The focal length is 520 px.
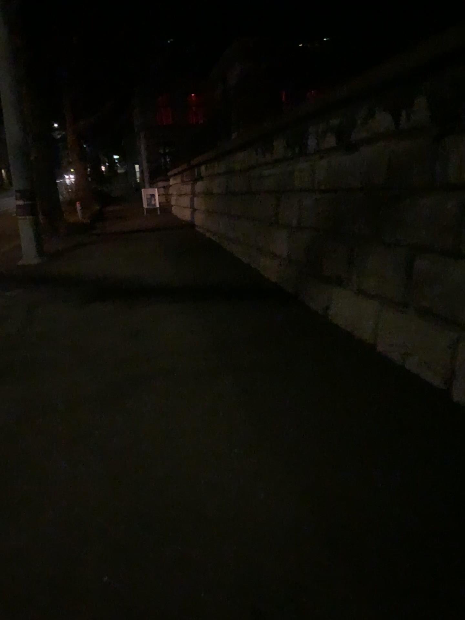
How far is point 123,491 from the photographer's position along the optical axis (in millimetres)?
2654

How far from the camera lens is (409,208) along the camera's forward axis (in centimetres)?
401

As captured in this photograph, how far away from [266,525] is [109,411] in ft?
5.59

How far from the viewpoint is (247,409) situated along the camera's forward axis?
3.52m

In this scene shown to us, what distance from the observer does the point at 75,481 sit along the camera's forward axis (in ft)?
9.12

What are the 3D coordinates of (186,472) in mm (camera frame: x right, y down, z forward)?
(-244, 917, 2795)

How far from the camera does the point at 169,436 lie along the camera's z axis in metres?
3.23

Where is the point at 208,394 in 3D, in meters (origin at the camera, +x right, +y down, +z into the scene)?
(-0.17, 0.68, 3.82)

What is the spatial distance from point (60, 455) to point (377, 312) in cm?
282

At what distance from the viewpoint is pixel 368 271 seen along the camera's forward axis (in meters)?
4.70

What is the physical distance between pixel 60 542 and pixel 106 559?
273 mm

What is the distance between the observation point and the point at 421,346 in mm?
3840

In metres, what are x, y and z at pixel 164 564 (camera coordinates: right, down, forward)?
(-0.27, 1.07, 2.12)

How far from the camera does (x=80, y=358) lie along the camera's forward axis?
4816mm

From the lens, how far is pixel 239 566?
2070 millimetres
